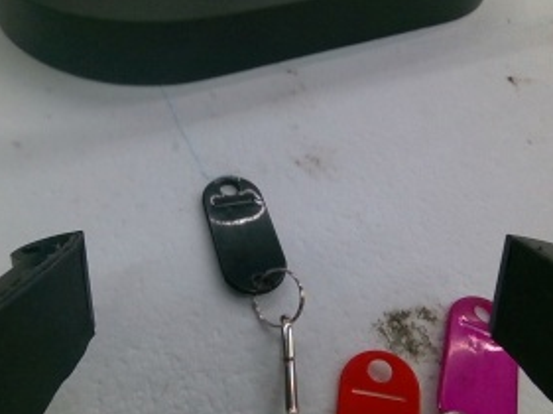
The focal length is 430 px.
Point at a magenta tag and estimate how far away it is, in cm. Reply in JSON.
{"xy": [479, 379], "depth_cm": 12.3}
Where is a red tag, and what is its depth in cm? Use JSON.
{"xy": [378, 383], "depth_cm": 12.0}
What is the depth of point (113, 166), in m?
0.158
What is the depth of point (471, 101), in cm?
19.8
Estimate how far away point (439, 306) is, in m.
0.141
